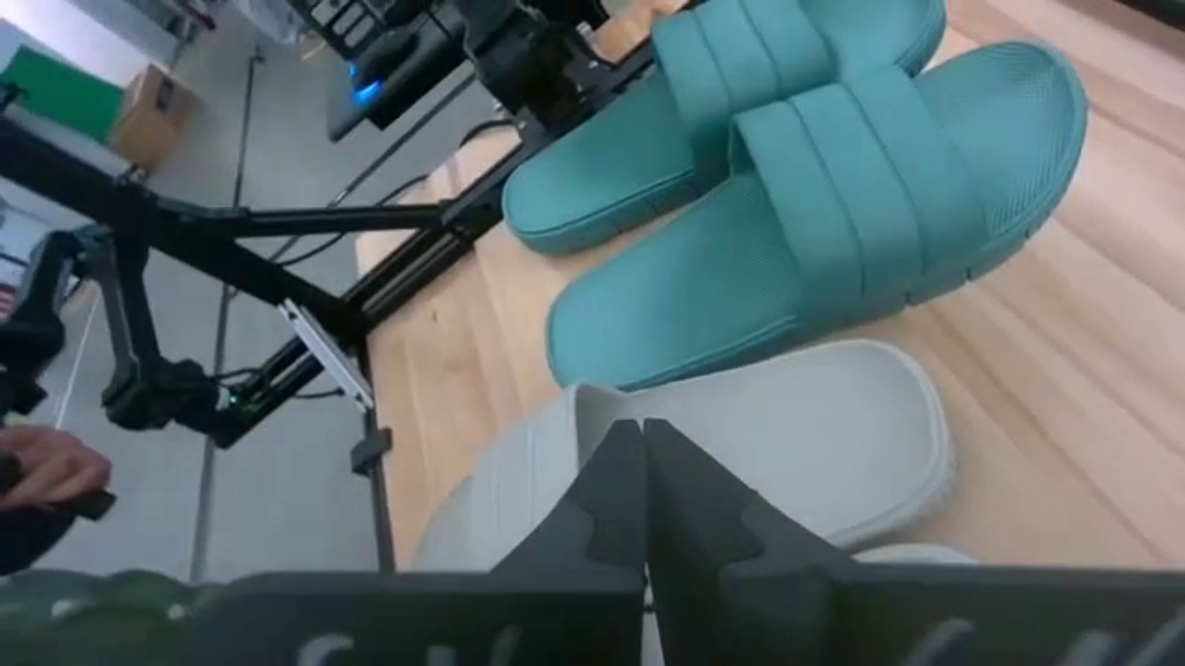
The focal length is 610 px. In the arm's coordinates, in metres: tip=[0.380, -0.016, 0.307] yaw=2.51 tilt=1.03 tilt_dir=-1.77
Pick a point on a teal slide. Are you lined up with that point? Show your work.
Teal slide: at (902, 172)
Going straight down, the gripper lands at: (932, 611)
Error right in the image ≈ 0.055 m (measured parallel to the ground, though from here the point appears left of the landing spot)
Error up in the image ≈ 0.133 m
Image right, in the arm's axes = (cos(yaw), sin(yaw)) = (cos(2.51), sin(2.51)) = (-0.807, 0.590)
Image up, in the arm's axes = (-sin(yaw), cos(yaw)) = (-0.590, -0.807)
Move = error right × image right + error up × image up = 0.055 × (-0.807, 0.590) + 0.133 × (-0.590, -0.807) = (-0.123, -0.075) m
New position = tip + move = (0.380, -0.016) + (-0.123, -0.075) = (0.257, -0.091) m
Distance to move = √((-0.123)² + (-0.075)²) = 0.144 m
Lined up (within 0.02 m)? 0.144 ≥ 0.02, so no
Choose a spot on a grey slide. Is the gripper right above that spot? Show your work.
Grey slide: at (821, 422)
Going straight down, the gripper lands at: (932, 611)
Error right in the image ≈ -0.002 m
Error up in the image ≈ 0.055 m
Image right, in the arm's axes = (cos(yaw), sin(yaw)) = (cos(2.51), sin(2.51)) = (-0.807, 0.590)
Image up, in the arm's axes = (-sin(yaw), cos(yaw)) = (-0.590, -0.807)
Move = error right × image right + error up × image up = -0.002 × (-0.807, 0.590) + 0.055 × (-0.590, -0.807) = (-0.031, -0.046) m
New position = tip + move = (0.380, -0.016) + (-0.031, -0.046) = (0.349, -0.062) m
Distance to move = √((-0.031)² + (-0.046)²) = 0.055 m
Lined up (within 0.02 m)? 0.055 ≥ 0.02, so no
